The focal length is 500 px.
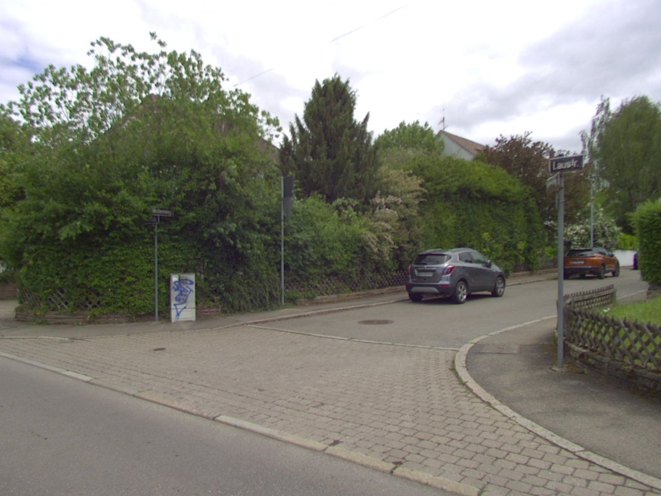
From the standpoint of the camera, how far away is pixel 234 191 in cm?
1194

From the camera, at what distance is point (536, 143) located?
2919 cm

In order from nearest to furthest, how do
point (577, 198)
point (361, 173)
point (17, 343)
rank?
point (17, 343) < point (361, 173) < point (577, 198)

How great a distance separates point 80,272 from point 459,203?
16.1 m

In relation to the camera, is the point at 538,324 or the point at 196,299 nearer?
the point at 538,324

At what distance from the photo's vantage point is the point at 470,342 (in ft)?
30.4

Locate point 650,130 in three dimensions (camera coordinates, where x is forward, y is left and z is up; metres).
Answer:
(45.39, -27.42, 9.79)

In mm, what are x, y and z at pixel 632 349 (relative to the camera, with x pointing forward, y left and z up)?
(5676, -3262, -1072)

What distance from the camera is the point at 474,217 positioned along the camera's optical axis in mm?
22766

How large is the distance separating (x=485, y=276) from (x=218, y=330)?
9242 millimetres

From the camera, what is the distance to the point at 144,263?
39.4 ft

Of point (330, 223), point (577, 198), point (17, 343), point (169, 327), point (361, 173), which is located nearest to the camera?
point (17, 343)

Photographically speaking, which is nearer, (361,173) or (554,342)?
(554,342)

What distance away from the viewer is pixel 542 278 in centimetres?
2606

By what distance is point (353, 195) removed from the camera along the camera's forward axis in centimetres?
1905

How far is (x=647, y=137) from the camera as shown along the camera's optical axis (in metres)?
45.6

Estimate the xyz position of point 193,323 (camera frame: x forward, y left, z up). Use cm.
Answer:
(1204, 337, -181)

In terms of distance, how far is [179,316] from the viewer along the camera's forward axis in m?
12.0

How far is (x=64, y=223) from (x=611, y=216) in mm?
37661

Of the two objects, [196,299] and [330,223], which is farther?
[330,223]

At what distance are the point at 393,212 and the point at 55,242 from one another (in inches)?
420

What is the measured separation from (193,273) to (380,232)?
7378mm

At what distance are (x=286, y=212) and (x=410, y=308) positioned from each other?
447cm
